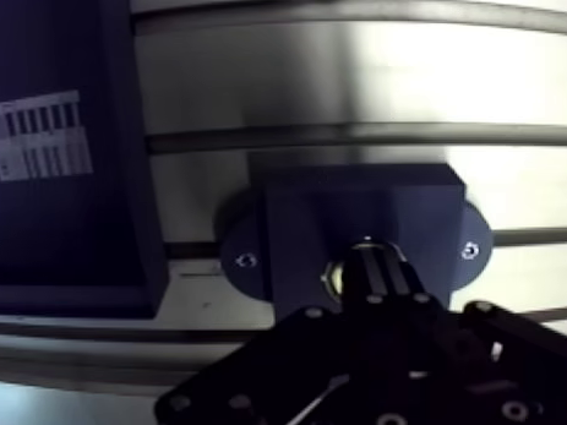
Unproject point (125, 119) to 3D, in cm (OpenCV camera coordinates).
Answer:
(-5.9, -3.5, 16.7)

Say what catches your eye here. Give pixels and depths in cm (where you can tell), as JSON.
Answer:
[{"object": "white label", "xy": [37, 135], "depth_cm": 17.7}, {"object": "table", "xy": [451, 97], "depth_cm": 17.4}, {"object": "housing", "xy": [303, 221], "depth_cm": 17.1}, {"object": "bearing", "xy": [333, 276]}]

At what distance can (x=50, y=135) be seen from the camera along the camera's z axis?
0.177 meters

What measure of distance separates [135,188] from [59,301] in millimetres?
65

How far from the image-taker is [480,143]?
0.184 metres

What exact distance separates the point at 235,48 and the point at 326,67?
35 millimetres

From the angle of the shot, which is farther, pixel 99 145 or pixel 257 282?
pixel 257 282

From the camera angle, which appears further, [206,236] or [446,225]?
[206,236]

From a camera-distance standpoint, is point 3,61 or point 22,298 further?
point 22,298

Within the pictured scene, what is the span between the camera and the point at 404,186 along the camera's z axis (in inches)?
6.56

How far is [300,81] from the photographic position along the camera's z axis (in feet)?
0.570

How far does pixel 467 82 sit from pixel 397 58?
0.099 ft

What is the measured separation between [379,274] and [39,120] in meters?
0.148

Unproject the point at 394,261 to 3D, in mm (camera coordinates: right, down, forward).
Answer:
(39, 17, 163)

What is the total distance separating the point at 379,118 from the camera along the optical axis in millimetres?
178

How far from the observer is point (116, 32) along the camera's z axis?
15.5cm

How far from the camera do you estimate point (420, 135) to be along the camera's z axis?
0.607 feet

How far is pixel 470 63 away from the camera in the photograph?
6.60 inches
